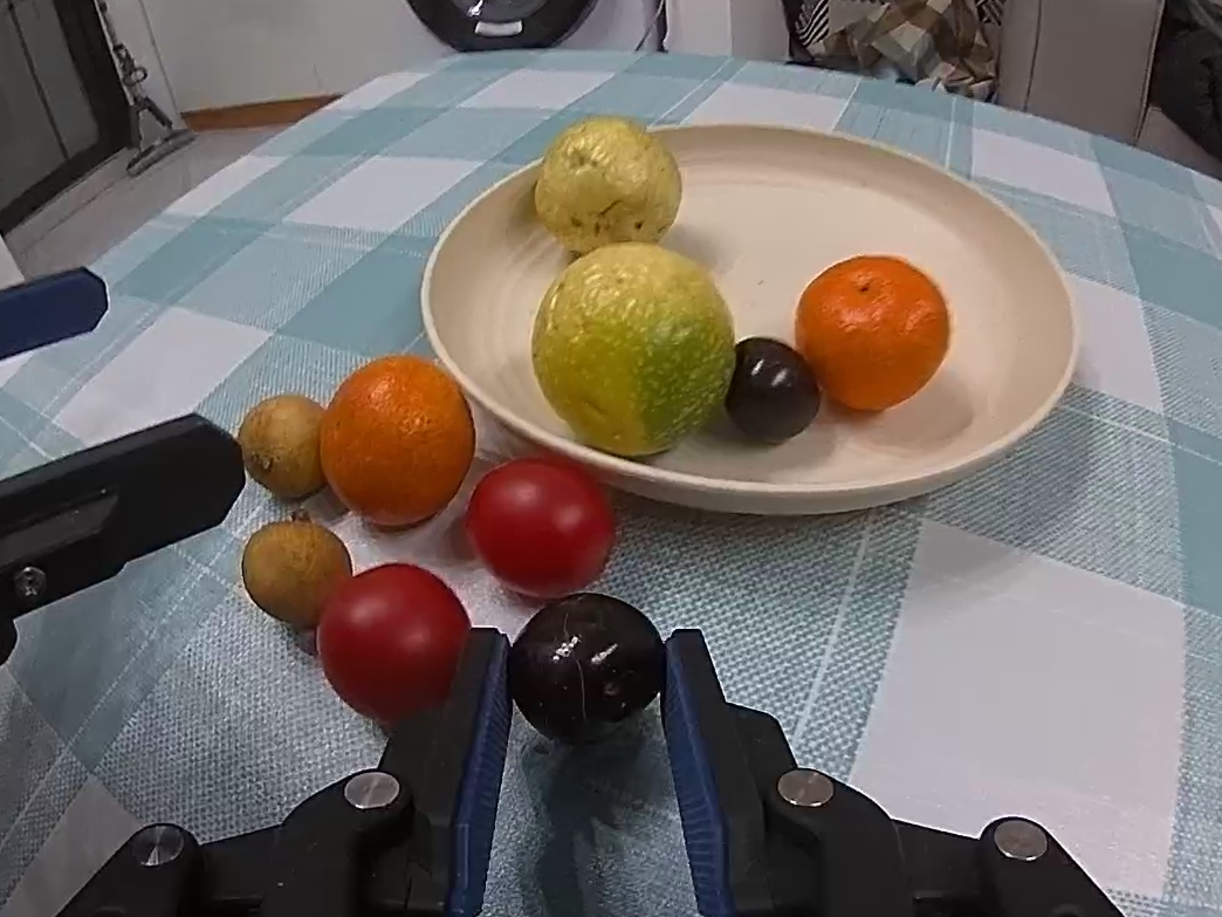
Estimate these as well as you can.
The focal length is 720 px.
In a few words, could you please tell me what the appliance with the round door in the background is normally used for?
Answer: Washing or drying clothes
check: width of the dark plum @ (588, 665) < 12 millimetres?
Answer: No
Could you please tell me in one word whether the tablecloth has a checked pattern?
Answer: Yes
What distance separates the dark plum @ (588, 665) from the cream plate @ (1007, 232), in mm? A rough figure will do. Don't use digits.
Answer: Two hundred one millimetres
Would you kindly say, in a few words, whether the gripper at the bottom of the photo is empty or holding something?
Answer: Holding a dark round fruit
